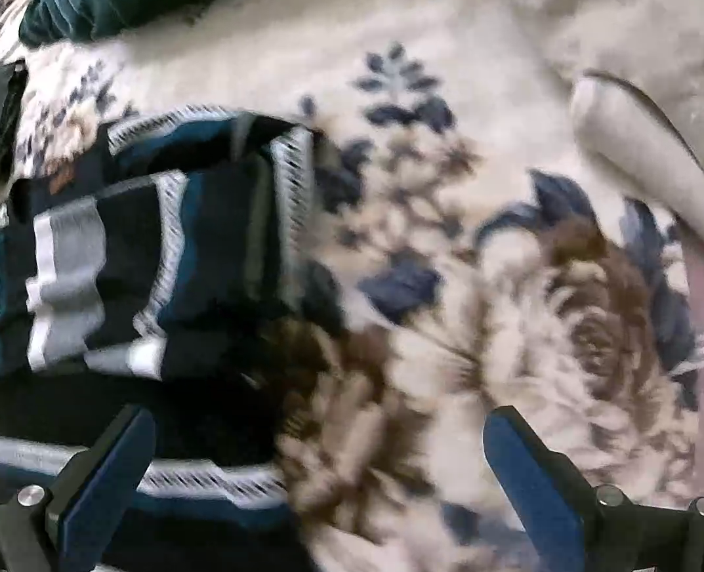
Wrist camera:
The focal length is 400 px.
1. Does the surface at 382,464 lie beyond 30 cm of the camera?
Nope
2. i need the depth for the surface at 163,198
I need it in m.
0.268
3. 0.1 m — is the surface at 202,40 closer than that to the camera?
Nope
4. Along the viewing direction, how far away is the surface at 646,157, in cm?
20.5
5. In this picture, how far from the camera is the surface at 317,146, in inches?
11.0
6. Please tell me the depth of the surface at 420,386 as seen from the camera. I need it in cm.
24.6
